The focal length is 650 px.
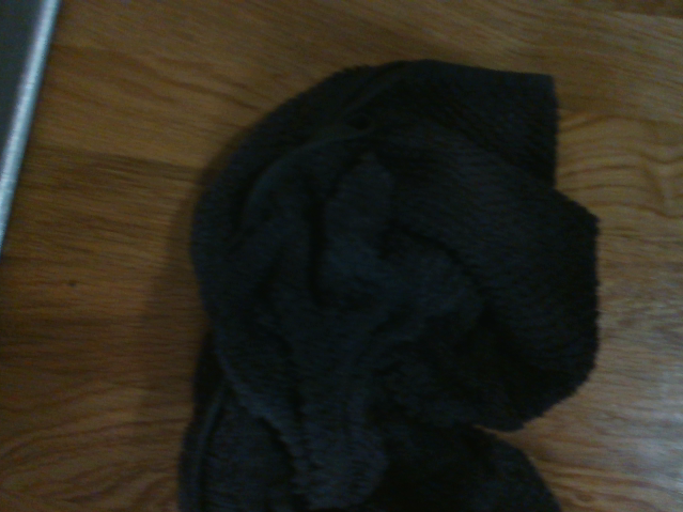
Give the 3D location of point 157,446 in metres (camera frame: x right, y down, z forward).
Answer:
(-0.077, 0.080, 0.274)

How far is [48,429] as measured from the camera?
27.8cm

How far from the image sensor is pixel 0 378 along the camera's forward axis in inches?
11.15

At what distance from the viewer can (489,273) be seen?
246 mm

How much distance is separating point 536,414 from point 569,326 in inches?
1.44

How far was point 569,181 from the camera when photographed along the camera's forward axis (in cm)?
28.1

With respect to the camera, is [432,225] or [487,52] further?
[487,52]

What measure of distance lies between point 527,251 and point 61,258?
20.0cm

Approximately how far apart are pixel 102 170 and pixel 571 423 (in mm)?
231

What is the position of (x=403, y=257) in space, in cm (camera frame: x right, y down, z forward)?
(2.4, 0.0, 24.8)

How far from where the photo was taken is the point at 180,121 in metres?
0.299

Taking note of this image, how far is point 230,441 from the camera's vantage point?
242mm

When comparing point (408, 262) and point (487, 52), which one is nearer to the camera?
point (408, 262)

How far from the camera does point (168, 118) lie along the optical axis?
0.984ft

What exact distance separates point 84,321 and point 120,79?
113 mm

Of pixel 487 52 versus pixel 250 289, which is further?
pixel 487 52

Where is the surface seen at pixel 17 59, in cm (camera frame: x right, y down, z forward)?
(-15.0, -9.1, 30.3)

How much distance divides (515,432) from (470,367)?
3.7 cm

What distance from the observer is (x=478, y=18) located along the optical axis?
29.8cm

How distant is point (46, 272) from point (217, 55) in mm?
125

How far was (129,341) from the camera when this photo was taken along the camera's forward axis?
283mm
